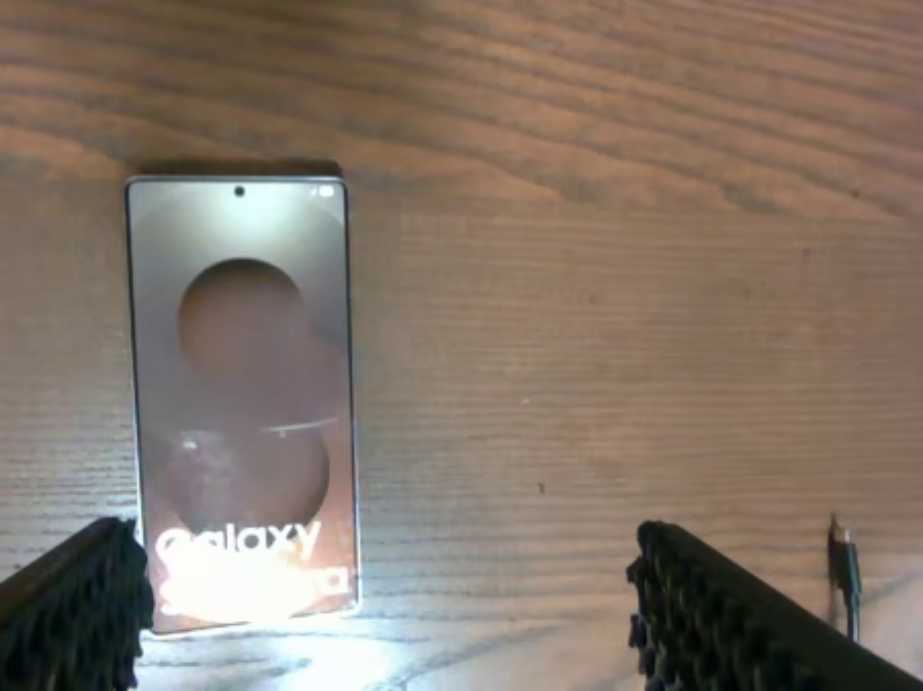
> Is the phone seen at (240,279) left or right of the robot hand?
left
> What's the approach-axis offset to the phone from the fingertips, in centimetres? Number only.
14.5
